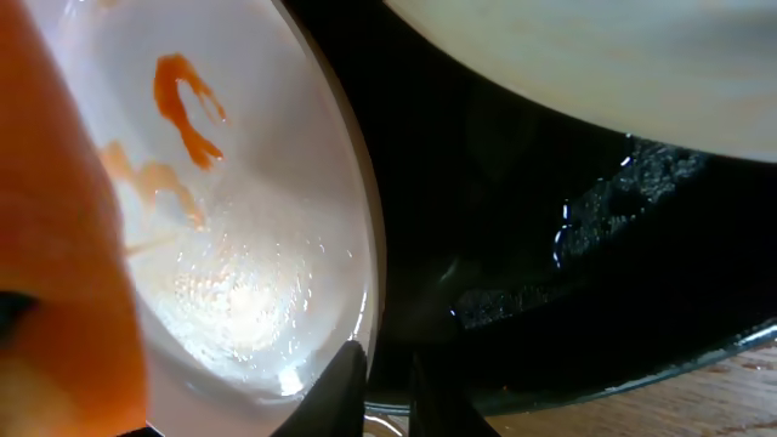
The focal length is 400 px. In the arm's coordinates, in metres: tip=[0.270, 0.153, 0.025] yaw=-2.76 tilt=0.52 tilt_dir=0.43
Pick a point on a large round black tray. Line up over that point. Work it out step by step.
Large round black tray: at (548, 243)
Spot straight below the gripper: (434, 294)
Error right in the image: about 0.028 m
Error up in the image: about 0.025 m
Image right, in the arm's axes = (cos(yaw), sin(yaw)) = (cos(-2.76), sin(-2.76)) = (-0.928, -0.372)
Image up, in the arm's axes = (-sin(yaw), cos(yaw)) = (0.372, -0.928)
Move = error right * image right + error up * image up = 0.028 * (-0.928, -0.372) + 0.025 * (0.372, -0.928) = (-0.017, -0.034) m
New position = tip + move = (0.270, 0.153) + (-0.017, -0.034) = (0.253, 0.119) m
Distance to move = sqrt((-0.017)^2 + (-0.034)^2) = 0.038 m
Lined up before moving (within 0.02 m)? 0.038 >= 0.02, so no
